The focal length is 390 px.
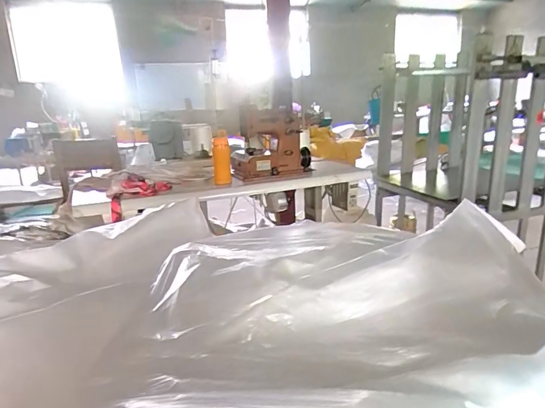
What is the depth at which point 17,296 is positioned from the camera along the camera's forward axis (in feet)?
1.802

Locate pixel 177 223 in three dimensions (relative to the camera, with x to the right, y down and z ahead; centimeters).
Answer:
(-18.2, 3.7, 73.9)

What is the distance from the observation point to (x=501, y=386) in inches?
13.83

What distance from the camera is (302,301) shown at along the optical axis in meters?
0.481

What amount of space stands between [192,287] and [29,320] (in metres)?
0.214

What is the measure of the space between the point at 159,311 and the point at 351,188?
129.1 centimetres

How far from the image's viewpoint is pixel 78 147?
255.4cm

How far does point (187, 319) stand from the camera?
0.484 meters

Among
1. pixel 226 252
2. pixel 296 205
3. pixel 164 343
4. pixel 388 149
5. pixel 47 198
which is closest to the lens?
pixel 164 343

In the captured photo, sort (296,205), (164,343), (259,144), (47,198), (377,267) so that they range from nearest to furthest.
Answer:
(164,343)
(377,267)
(259,144)
(296,205)
(47,198)

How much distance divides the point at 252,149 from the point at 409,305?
1.199m

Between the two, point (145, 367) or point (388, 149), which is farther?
point (388, 149)

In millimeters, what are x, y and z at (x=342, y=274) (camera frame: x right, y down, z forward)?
(91, 93, 507)

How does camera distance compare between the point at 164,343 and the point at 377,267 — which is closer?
the point at 164,343

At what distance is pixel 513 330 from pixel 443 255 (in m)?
0.125

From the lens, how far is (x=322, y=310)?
18.91 inches

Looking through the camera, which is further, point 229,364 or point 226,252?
point 226,252

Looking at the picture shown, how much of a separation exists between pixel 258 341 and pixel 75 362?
22.3 centimetres

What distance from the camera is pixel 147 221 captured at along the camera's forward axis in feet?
2.370

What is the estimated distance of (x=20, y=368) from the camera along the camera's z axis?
1.503 ft

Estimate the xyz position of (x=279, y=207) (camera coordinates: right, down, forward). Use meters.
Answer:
(0.036, 0.018, 1.869)

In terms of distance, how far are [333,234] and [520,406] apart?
364 mm

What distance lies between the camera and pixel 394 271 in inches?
20.58
